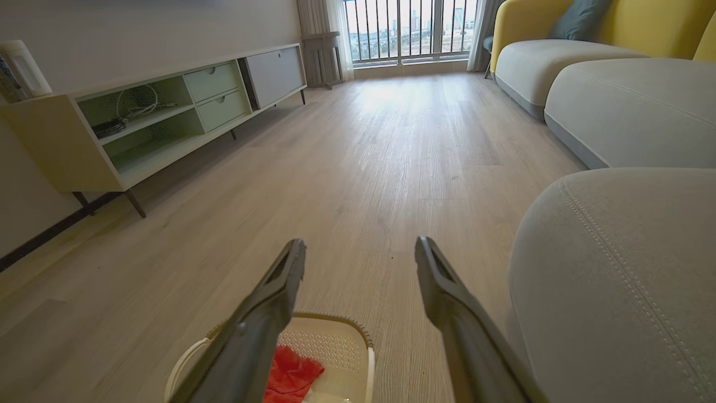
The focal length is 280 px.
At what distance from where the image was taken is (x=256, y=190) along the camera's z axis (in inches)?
51.03

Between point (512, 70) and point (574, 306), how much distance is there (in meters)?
2.15

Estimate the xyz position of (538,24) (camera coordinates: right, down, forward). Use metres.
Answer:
(1.516, -1.469, 2.240)

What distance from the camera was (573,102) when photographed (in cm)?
115.0

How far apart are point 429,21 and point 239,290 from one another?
12.379 feet

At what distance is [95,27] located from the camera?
124.3cm

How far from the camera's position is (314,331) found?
0.47 meters

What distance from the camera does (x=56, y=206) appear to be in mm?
1178

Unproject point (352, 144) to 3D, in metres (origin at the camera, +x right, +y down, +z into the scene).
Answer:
(-0.024, -0.342, 1.672)

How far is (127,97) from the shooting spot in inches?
52.62

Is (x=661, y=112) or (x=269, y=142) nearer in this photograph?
(x=661, y=112)

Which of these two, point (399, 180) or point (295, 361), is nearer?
point (295, 361)

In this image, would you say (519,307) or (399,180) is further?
(399,180)

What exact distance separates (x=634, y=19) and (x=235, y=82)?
2.41m

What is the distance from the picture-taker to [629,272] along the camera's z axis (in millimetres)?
268

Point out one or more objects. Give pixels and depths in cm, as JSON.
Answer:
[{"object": "basket", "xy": [330, 341], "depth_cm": 46.7}]

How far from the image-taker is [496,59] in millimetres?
2522

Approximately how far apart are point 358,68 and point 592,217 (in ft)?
12.11
